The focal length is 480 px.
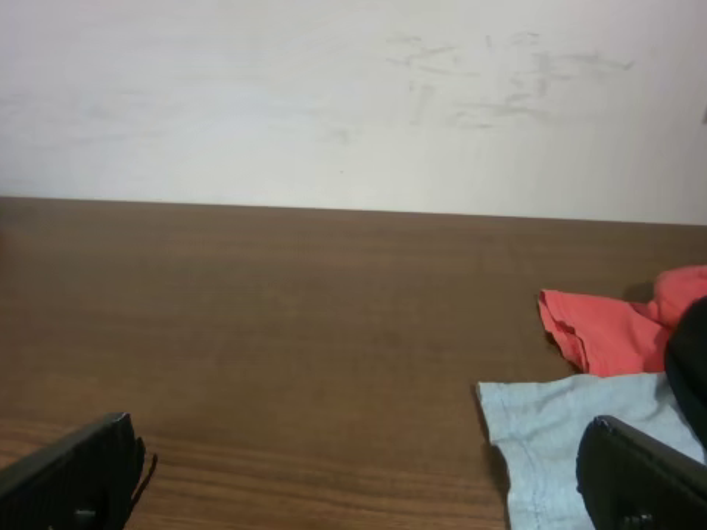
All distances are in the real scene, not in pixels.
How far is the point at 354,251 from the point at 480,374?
0.718 feet

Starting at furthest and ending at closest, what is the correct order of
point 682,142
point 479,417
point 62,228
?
point 62,228 → point 682,142 → point 479,417

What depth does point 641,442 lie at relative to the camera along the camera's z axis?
78mm

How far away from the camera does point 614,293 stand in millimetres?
451

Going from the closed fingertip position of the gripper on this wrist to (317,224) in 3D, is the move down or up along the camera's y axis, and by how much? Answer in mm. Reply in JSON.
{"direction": "up", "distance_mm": 84}

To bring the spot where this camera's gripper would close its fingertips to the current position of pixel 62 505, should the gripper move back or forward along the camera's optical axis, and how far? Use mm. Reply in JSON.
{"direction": "back", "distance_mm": 22}

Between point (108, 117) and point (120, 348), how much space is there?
1.158 ft

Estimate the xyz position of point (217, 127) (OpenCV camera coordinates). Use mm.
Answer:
(-169, -171, 593)

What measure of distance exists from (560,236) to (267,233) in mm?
343

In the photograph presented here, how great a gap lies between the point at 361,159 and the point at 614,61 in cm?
29.8

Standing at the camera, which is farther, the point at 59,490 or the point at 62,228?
the point at 62,228

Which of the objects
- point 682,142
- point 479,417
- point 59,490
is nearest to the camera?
point 59,490

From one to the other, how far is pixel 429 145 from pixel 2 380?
475 millimetres

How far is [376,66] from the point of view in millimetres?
538

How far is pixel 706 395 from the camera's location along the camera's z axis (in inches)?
11.68

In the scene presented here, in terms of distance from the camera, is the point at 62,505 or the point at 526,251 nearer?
the point at 62,505

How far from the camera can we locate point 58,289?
0.464m

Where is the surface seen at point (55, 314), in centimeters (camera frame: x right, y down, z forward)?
(-26.7, 4.4, 42.8)

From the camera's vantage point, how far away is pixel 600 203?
0.586 meters

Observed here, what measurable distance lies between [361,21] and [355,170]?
0.168 metres

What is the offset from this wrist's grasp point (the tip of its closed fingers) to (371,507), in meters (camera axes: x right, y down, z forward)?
(0.010, 0.100, 0.169)

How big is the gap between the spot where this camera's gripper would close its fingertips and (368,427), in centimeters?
23.1

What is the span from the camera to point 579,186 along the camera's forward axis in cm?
57.7

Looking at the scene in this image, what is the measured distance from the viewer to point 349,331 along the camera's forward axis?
40.3cm

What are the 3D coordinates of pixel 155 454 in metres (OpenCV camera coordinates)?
(-0.123, 0.118, 0.298)

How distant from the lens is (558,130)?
548 mm

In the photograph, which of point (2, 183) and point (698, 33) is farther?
point (2, 183)
